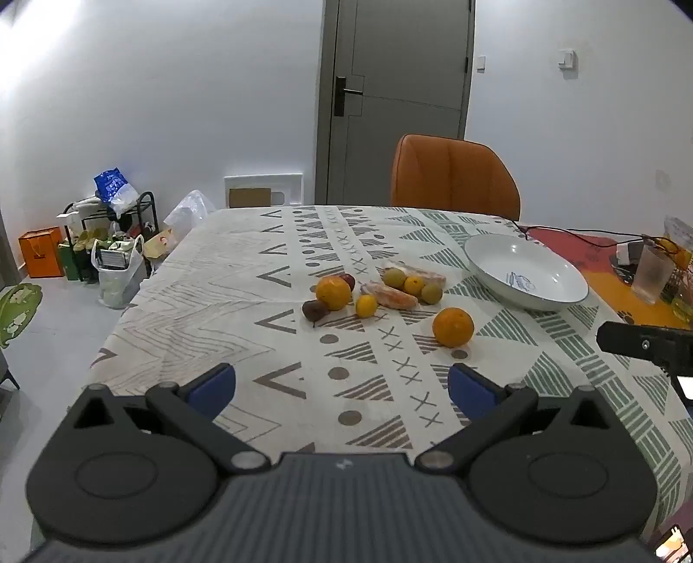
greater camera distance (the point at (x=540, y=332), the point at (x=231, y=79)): the point at (x=231, y=79)
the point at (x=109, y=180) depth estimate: 143.0 centimetres
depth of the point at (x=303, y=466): 5.7 centimetres
